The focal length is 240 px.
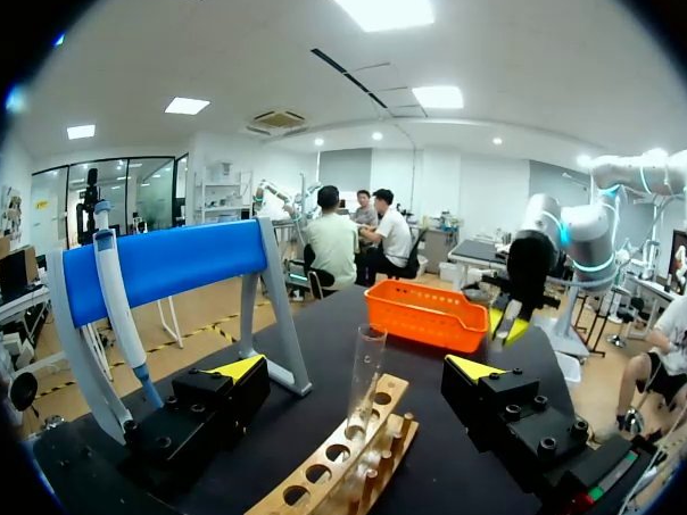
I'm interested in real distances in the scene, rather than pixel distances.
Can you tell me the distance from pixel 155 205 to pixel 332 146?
4519 millimetres

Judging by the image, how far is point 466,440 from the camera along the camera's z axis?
0.234 metres

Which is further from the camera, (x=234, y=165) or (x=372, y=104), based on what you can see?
(x=234, y=165)

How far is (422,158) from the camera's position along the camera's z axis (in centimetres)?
495.4

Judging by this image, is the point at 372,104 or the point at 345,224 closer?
the point at 345,224

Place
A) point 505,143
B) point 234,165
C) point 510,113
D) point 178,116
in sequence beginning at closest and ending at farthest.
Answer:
point 510,113, point 178,116, point 505,143, point 234,165

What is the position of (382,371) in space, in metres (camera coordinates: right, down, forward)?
(0.072, 0.210, 0.408)

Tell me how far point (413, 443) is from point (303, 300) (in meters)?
2.458

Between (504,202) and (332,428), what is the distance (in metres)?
5.396

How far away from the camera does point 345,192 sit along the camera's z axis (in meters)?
6.043

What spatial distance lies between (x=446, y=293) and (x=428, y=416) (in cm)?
35.9

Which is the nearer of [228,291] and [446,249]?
[228,291]

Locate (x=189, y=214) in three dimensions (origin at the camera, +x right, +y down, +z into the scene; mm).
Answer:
(-3053, -893, 4035)

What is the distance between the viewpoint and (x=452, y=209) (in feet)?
15.279

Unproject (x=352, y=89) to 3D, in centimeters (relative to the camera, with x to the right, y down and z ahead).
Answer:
(8.6, -219.9, 258.8)

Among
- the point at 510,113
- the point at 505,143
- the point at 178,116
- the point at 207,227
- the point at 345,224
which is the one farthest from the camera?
the point at 505,143

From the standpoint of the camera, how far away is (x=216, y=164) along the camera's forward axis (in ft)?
13.036

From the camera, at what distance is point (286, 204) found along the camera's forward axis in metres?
2.798

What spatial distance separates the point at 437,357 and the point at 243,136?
5.476 m

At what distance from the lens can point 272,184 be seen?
8.843 ft

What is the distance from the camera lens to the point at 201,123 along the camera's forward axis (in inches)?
130.91

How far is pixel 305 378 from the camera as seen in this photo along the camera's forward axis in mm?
345

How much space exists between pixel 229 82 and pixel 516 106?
3620 mm
